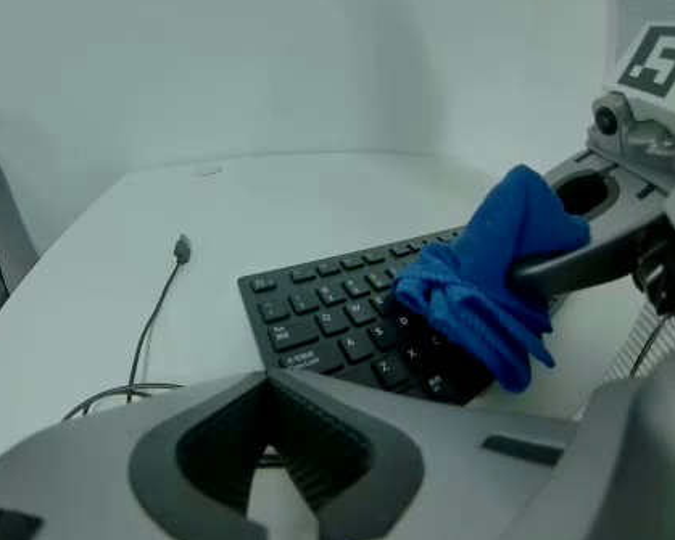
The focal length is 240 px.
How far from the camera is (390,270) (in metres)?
0.183

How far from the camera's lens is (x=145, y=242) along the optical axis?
21.0 cm

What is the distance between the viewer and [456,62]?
0.494 metres

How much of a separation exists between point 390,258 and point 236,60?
0.476m

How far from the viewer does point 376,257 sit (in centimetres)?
19.3

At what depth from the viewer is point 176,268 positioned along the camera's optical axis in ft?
0.603

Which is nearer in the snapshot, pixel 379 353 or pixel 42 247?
pixel 379 353

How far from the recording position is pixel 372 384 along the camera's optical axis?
0.402ft

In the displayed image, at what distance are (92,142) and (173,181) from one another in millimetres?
245

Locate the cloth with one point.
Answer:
(488, 284)

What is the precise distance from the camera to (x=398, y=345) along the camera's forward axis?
0.461 ft

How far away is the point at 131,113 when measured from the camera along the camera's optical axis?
31.2cm

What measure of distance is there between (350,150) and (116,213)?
501 mm

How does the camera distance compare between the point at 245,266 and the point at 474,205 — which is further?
the point at 474,205

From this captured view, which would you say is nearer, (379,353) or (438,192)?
(379,353)

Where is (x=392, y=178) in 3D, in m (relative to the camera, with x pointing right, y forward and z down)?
(0.102, 0.427, -0.161)

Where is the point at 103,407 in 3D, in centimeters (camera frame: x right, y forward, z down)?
(-12.8, 9.0, 8.6)

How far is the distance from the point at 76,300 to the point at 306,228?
0.797 feet
